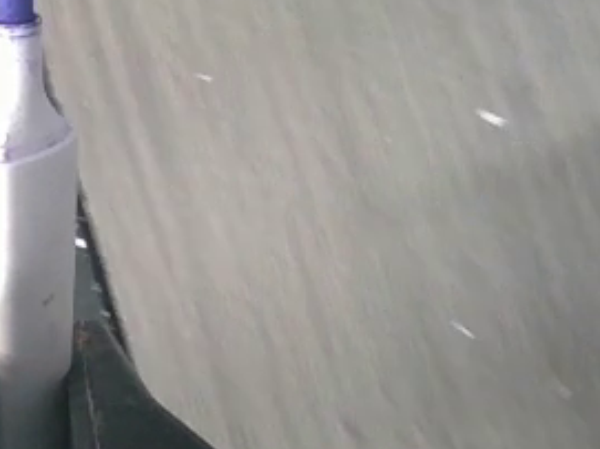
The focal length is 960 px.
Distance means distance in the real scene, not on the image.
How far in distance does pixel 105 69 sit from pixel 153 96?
0.067ft

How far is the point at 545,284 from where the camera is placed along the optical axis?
227mm

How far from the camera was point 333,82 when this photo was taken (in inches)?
9.59

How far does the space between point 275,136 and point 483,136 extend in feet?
0.175

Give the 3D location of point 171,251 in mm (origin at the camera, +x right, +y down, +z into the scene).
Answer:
(-38, 8, 280)

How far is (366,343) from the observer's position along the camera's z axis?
0.252 metres

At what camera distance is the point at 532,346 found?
0.231m

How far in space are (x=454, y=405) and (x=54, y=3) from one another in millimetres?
162

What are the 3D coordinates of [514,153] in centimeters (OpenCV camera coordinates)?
(4.4, -1.5, 22.5)

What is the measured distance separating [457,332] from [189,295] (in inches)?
3.09

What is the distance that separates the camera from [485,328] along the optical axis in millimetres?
236

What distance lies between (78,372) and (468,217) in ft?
0.448

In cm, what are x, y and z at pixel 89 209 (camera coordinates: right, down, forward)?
(-6.5, -0.5, 29.5)

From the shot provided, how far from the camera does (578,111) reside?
21.6 cm

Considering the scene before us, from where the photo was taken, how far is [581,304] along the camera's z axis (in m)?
0.224

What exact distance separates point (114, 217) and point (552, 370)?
5.10 inches

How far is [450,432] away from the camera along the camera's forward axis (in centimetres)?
24.5

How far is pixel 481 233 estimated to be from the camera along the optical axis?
232 mm
